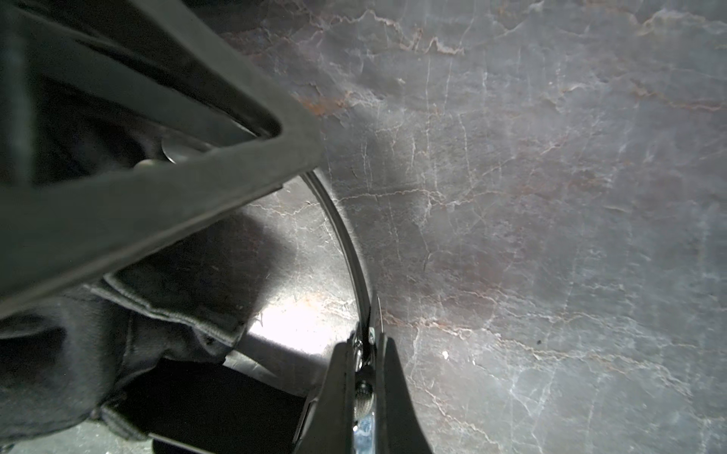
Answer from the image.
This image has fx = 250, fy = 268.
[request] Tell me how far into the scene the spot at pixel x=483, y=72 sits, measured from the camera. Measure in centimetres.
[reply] Approx. 12.4 centimetres.
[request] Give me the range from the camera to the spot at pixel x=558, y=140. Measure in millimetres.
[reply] Approx. 123 millimetres.
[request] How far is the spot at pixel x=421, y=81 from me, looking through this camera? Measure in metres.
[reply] Approx. 0.126 metres.
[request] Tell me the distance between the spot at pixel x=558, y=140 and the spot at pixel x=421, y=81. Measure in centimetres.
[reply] Approx. 7.1 centimetres.
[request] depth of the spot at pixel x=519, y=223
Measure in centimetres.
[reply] Approx. 12.7 centimetres.
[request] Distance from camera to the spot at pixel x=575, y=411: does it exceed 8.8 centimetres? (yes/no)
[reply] Yes.
